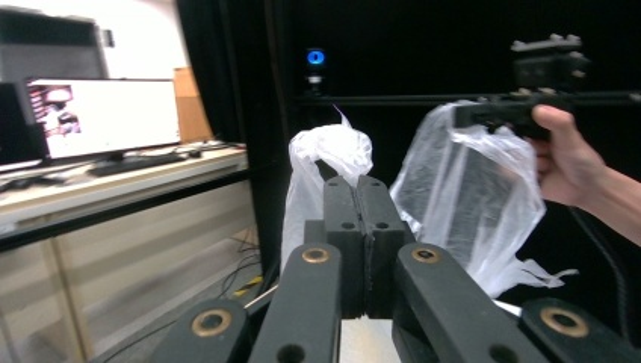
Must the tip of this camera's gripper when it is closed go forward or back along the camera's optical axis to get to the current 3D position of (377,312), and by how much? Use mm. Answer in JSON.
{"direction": "back", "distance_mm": 32}

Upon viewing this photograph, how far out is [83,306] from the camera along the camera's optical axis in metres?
1.38

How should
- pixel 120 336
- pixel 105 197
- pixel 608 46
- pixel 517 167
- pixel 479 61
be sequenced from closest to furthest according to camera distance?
pixel 517 167
pixel 608 46
pixel 479 61
pixel 105 197
pixel 120 336

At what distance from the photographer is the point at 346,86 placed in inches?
57.95

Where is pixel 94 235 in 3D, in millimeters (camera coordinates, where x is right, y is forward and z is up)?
(-960, 1381, -226)

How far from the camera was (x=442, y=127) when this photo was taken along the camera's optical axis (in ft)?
1.13

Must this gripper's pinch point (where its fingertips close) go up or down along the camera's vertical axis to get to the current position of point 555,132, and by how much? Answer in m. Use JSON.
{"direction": "up", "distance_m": 0.058}

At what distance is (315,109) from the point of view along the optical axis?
1.56 m

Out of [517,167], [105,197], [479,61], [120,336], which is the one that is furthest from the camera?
[120,336]

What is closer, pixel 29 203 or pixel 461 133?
pixel 461 133

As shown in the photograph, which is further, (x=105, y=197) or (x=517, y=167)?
(x=105, y=197)

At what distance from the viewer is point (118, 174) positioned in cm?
148.3

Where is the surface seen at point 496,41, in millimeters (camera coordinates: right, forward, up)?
(579, 1072, 461)

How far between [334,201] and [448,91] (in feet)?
4.10

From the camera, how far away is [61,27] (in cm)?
250.2

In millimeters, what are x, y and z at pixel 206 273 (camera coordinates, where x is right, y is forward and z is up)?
(-730, 2089, -581)

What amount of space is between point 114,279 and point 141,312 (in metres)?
0.38

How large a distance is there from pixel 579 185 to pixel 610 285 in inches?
36.78

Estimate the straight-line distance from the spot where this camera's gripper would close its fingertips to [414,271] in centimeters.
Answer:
4.8

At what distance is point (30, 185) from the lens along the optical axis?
1.33 meters

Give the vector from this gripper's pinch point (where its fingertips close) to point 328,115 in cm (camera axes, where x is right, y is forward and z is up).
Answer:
(2.8, 140.5, 31.3)

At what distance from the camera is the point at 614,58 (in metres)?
0.90

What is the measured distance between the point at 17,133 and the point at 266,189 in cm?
115.6

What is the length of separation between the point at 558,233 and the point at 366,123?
0.79m

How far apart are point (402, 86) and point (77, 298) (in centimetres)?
159.5

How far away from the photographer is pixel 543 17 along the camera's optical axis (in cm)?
98.1

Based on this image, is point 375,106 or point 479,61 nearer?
point 479,61
